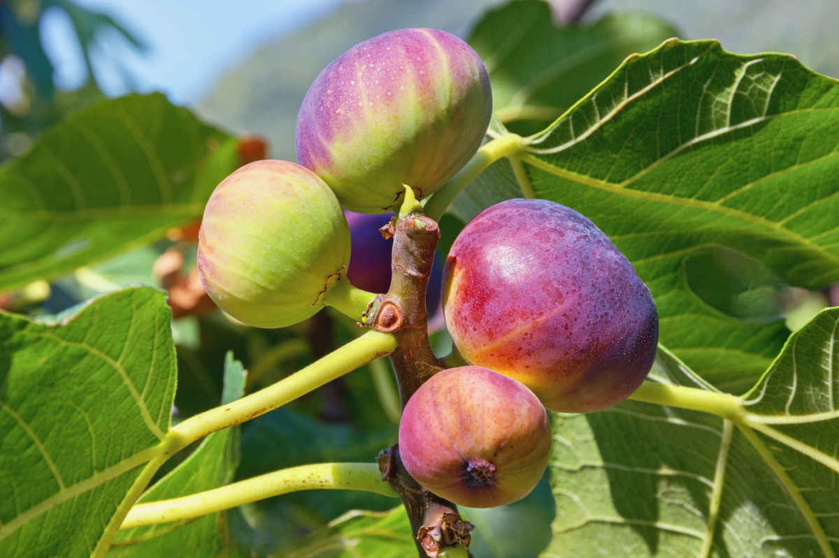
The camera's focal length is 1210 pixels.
Prompt: Tell me if the ripening fig seen at (550, 305) would slide into a 8.3 cm opening without touching the sides. Yes or no?
Response: Yes

Prompt: Jaw opening for the fig tree branch seen at (414, 372)? Use cm. Use a full sentence.
Response: The breadth of the fig tree branch seen at (414, 372) is about 1.0 cm.

Prompt: I'm curious how wide the yellow green fig seen at (272, 244) is. Use cm. Use a full sentence.
Response: Side to side, the width of the yellow green fig seen at (272, 244) is about 3.6 cm.

Prompt: distance camera the fig tree branch seen at (414, 372)
Use cm. Use a full sentence.
Response: In this image, the depth of the fig tree branch seen at (414, 372) is roughly 27.3 cm.

